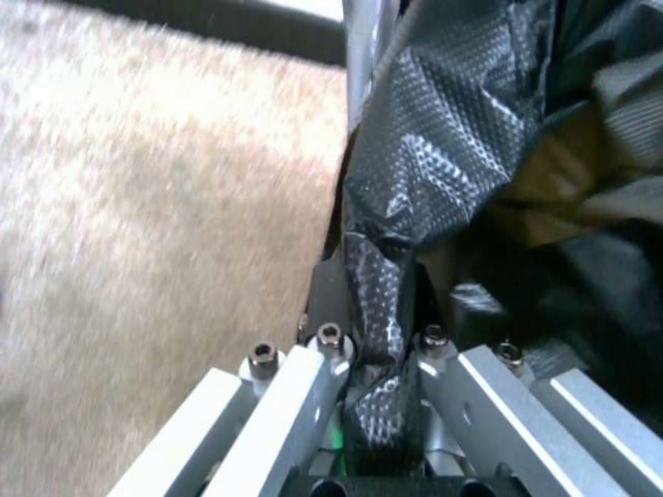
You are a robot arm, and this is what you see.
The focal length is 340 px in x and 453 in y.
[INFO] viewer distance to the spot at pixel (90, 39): 35.4 centimeters
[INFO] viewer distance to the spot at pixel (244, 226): 35.0 centimeters
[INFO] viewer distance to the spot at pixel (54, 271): 27.8 centimeters
